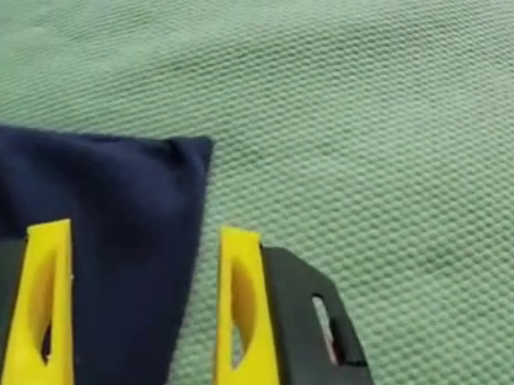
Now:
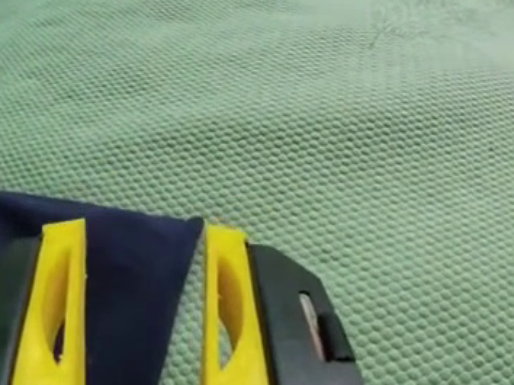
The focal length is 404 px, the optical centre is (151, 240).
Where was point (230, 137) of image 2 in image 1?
[231, 55]
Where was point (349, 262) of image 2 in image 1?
[347, 152]
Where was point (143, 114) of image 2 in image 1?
[150, 44]
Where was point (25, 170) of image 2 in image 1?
[49, 106]
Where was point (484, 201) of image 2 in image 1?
[465, 95]
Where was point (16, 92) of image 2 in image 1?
[28, 39]
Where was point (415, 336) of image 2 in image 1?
[412, 210]
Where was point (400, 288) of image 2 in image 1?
[394, 171]
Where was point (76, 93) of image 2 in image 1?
[85, 33]
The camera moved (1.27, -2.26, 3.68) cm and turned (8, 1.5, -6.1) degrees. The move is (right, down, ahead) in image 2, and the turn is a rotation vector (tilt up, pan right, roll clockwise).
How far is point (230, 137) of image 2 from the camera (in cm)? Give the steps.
In image 1: (231, 55)
Lens distortion: too large to triangulate
Estimated depth: about 28.6 cm
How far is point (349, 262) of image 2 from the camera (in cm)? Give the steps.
In image 1: (347, 152)
Lens distortion: too large to triangulate
Estimated depth: about 22.2 cm
